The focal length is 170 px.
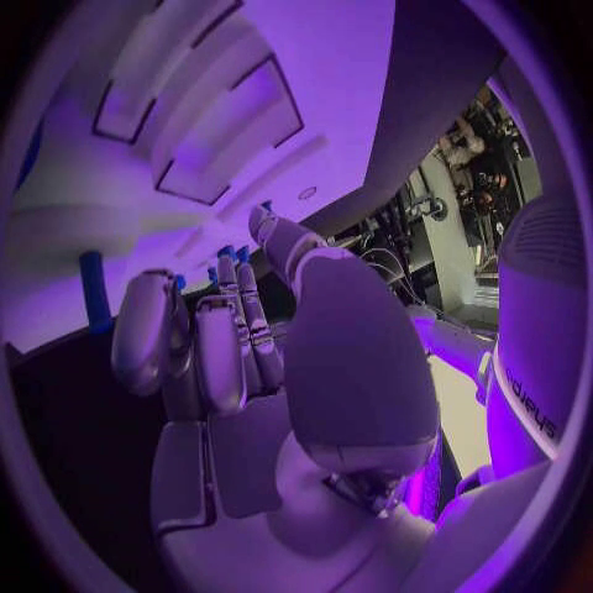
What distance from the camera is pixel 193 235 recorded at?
0.477 feet

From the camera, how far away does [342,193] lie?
9.58 inches

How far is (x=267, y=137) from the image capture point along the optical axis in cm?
6.8

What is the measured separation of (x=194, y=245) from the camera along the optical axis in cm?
16.4

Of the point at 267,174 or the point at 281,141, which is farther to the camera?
the point at 267,174

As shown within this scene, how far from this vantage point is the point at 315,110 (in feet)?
0.260

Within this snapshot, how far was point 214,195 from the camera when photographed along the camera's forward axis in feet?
0.282

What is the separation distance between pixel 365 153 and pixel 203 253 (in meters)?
0.217

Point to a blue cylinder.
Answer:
(93,292)

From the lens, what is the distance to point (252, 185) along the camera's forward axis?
0.126 meters

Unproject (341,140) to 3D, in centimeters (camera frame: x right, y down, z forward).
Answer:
(4.2, -10.7, 11.6)

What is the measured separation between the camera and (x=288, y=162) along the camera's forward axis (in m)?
0.116

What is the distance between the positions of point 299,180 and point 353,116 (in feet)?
0.233

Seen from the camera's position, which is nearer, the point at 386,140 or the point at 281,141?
the point at 281,141

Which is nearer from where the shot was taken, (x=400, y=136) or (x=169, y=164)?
(x=169, y=164)

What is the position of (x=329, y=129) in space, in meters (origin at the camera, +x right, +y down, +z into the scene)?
(0.027, -0.100, 0.099)

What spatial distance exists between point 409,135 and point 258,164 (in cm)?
18.6

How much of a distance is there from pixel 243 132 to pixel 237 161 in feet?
0.054
